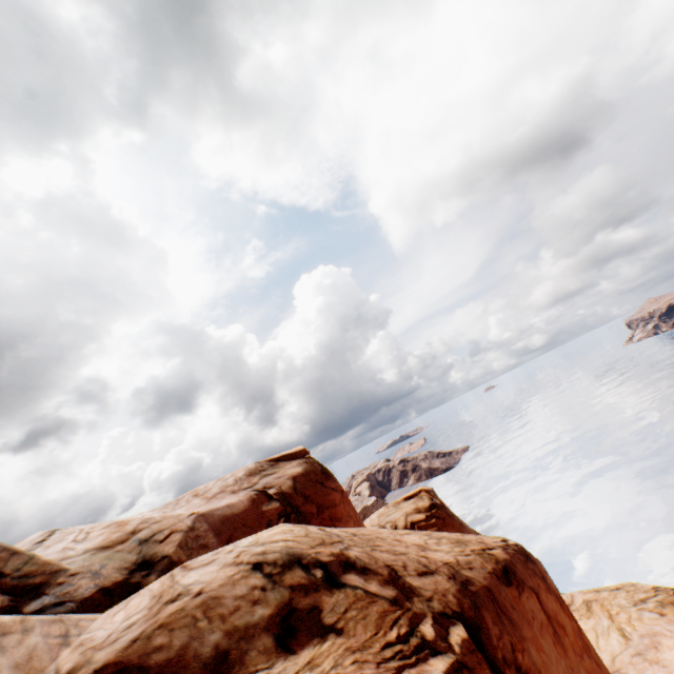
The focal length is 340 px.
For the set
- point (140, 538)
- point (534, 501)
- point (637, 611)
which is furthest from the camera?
point (534, 501)

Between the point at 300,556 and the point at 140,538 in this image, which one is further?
the point at 140,538

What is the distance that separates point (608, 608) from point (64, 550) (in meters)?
21.2

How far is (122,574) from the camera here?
28.6 feet

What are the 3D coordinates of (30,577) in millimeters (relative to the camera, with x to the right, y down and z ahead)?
(-7078, 5548, 7770)

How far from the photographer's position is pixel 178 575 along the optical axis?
23.4 feet

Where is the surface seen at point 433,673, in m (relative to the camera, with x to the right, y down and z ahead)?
(1.50, 5.23, 5.24)

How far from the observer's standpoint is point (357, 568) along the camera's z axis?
777 cm

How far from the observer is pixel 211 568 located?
721 centimetres

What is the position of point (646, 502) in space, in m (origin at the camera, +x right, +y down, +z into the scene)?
(44.20, 23.72, 48.19)

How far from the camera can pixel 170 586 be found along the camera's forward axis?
271 inches

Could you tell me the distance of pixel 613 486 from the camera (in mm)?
56625

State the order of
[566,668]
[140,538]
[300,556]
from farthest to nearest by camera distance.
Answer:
[140,538]
[566,668]
[300,556]

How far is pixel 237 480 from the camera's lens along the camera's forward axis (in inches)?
633

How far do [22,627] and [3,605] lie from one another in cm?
177

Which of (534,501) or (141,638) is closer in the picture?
(141,638)

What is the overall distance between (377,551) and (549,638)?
485 cm

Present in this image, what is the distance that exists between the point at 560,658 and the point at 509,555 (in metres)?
2.59

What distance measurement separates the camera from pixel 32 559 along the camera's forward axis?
27.0 ft

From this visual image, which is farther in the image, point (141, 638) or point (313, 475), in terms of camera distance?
point (313, 475)

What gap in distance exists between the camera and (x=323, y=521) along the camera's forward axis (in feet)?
48.0

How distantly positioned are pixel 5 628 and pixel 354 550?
682cm

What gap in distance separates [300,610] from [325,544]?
265cm
